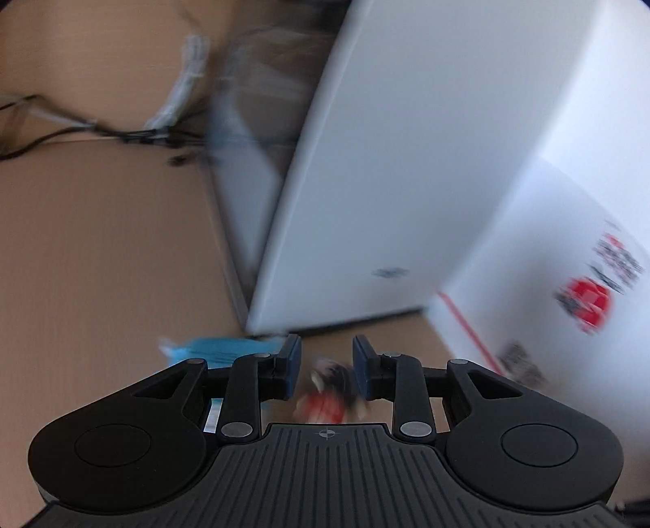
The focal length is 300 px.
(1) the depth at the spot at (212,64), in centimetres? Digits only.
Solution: 35.6
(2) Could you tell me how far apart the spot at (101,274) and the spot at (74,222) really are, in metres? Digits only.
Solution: 0.092
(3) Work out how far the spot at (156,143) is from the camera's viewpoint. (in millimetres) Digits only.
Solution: 404
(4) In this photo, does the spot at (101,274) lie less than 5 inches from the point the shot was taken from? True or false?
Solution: false
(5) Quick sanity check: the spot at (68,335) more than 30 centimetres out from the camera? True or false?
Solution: false
